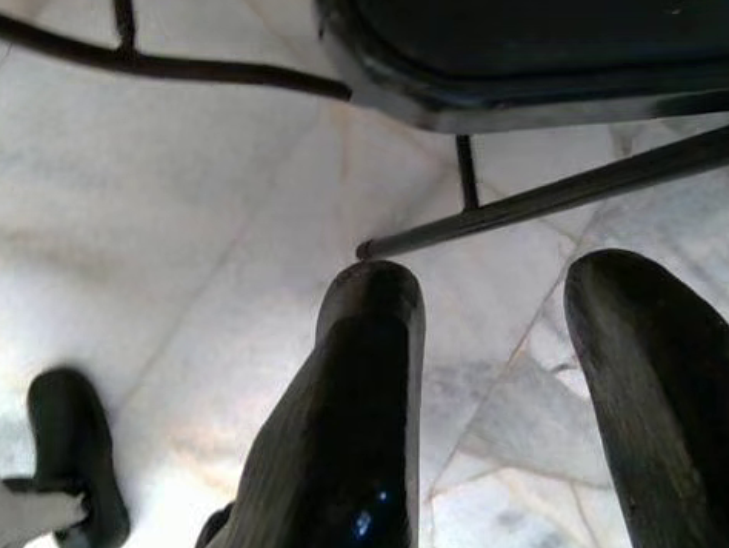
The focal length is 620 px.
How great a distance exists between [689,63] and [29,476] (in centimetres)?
64.7

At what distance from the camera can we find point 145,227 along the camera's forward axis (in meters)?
0.669

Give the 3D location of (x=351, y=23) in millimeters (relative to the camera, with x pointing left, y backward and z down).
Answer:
(5, -233, -95)

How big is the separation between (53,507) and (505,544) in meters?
0.432

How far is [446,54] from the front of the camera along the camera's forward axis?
23.2 centimetres

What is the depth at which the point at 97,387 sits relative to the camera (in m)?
0.666

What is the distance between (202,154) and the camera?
66.9cm

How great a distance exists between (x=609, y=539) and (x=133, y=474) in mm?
500

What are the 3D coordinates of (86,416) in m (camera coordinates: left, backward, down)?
(0.274, -0.642, 0.141)

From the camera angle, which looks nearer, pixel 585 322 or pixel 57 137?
pixel 585 322

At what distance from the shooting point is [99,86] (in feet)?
2.212

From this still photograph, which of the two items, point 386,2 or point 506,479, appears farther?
point 506,479

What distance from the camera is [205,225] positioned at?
2.187ft

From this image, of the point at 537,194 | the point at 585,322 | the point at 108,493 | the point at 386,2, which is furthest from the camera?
the point at 108,493

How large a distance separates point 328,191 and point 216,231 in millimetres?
125

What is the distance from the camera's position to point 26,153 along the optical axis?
2.217ft

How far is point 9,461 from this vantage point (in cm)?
66.9

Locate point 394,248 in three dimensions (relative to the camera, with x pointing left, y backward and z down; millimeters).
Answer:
(-29, -596, -25)

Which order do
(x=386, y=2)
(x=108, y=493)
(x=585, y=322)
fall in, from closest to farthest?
(x=585, y=322) → (x=386, y=2) → (x=108, y=493)

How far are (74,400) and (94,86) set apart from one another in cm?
32.6

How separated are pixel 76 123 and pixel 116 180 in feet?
0.246

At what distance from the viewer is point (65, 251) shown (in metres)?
0.671
